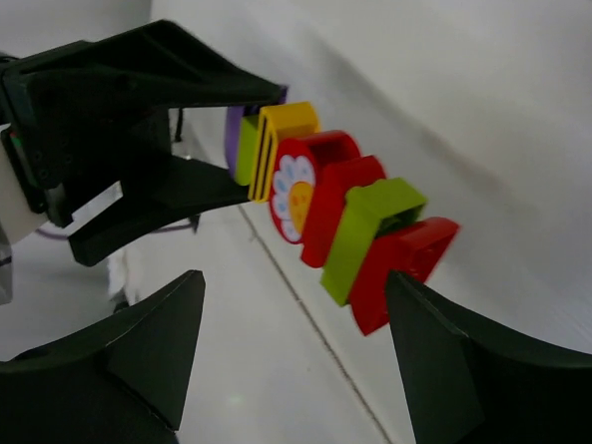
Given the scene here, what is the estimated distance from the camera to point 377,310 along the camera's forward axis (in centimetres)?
17.9

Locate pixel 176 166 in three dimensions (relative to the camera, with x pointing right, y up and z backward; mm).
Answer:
(-82, 38, -271)

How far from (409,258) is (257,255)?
1.104 feet

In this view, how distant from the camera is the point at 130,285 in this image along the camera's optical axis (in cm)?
101.2

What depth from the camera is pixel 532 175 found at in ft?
0.741

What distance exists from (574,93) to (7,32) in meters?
0.849

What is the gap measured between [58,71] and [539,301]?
0.913 ft

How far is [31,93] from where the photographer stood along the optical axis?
6.35 inches

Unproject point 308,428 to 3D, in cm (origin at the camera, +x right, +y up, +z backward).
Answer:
(1.4, -23.0, -43.4)

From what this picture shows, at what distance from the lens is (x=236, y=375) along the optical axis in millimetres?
569

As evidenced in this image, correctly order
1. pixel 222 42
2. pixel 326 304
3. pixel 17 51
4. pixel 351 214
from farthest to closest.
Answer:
pixel 17 51 → pixel 222 42 → pixel 326 304 → pixel 351 214

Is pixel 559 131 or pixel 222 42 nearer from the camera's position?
pixel 559 131

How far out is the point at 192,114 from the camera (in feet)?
1.943

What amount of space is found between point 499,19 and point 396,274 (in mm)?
188

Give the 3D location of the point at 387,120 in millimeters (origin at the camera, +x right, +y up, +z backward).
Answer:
(71, 79, -304)

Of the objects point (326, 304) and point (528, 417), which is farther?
point (326, 304)

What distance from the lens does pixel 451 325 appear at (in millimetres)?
90

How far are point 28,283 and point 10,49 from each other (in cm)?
72.2

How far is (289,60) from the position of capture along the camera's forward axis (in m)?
0.392

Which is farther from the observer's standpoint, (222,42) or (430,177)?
(222,42)

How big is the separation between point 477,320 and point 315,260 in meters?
0.118

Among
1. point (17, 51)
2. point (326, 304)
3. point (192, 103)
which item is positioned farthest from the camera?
point (17, 51)

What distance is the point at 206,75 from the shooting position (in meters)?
0.210
